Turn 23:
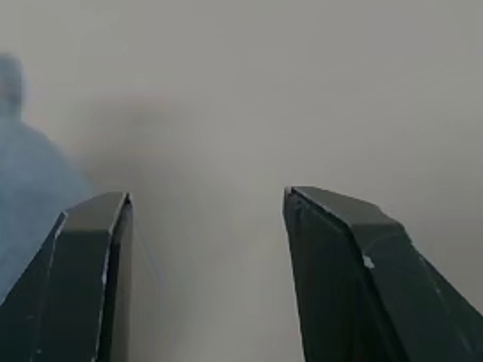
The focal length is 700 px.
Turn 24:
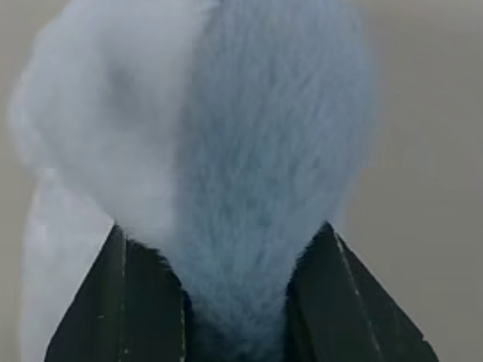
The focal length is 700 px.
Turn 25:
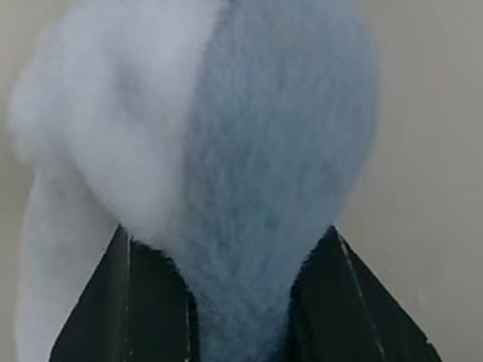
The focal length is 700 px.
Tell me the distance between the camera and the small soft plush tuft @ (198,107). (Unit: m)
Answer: Roughly 0.07m
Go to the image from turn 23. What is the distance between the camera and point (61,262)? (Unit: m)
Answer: Roughly 0.07m
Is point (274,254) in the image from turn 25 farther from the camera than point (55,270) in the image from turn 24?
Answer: Nope
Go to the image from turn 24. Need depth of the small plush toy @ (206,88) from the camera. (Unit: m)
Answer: Roughly 0.07m
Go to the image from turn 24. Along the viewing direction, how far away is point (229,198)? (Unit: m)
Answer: Roughly 0.07m
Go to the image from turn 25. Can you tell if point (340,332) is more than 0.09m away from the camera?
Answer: Nope
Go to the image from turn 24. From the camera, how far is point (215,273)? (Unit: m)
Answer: Roughly 0.07m
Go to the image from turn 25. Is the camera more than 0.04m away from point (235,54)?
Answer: Yep
